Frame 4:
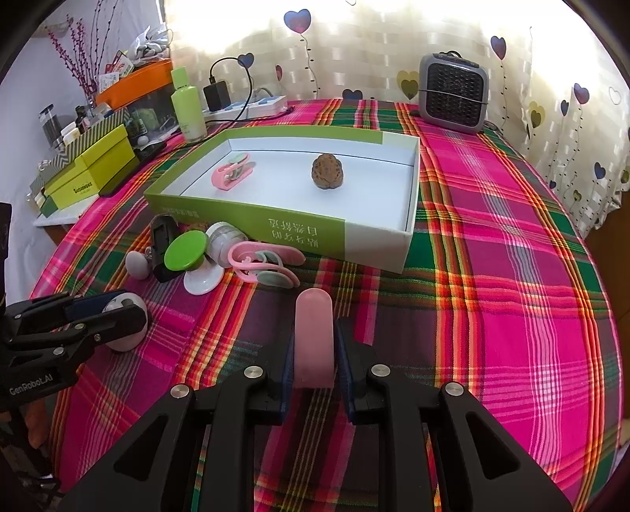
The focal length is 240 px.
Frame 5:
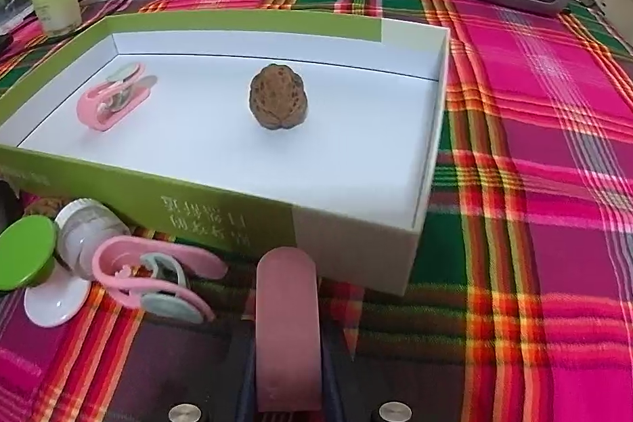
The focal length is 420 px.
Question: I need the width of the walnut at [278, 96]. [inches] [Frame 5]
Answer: Approx. 1.1 in.

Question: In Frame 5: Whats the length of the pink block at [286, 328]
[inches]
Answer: Approx. 1.9 in.

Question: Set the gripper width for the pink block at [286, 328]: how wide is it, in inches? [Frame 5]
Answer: Approx. 0.7 in.

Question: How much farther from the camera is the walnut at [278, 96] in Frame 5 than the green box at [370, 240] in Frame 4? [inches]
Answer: 2.0 in.

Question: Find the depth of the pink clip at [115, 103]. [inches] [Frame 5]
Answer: Approx. 8.6 in.

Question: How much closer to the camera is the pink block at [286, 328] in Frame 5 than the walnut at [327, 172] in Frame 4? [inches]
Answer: 3.1 in.

